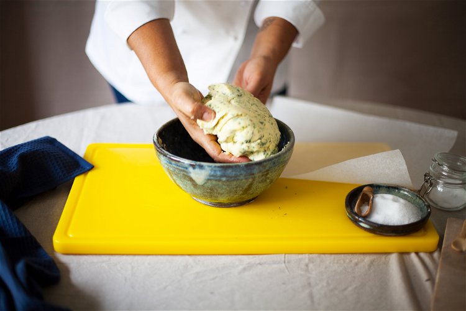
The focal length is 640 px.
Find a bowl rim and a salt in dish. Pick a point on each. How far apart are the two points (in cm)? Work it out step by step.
Bowl rim: pixel (245, 163), depth ≈ 86.7 cm
Salt in dish: pixel (389, 210), depth ≈ 89.3 cm
Offset in the image plane ≈ 21.2 cm
Depth offset = 89.3 - 86.7 = 2.6 cm
Total distance = sqrt(offset in the image plane^2 + depth offset^2) = sqrt(21.2^2 + 2.6^2) = 21.4 cm
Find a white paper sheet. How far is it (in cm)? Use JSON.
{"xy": [366, 130], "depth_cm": 124.2}
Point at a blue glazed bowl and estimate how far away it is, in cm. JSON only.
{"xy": [215, 173], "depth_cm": 86.7}
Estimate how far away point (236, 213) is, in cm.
93.1
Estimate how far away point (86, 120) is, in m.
1.26
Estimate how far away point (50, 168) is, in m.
0.99
